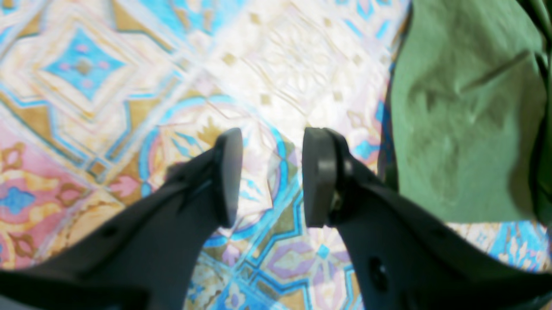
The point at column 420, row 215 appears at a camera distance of 6.4 cm.
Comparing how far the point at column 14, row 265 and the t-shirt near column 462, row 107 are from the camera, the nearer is the point at column 14, row 265.
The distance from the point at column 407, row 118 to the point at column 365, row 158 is 4.7 cm.
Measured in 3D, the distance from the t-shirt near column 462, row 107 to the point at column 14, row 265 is 29.9 cm.
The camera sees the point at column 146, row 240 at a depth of 6.0 cm.
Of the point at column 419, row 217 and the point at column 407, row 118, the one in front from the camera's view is the point at column 419, row 217.
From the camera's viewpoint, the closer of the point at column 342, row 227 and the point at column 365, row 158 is the point at column 342, row 227.
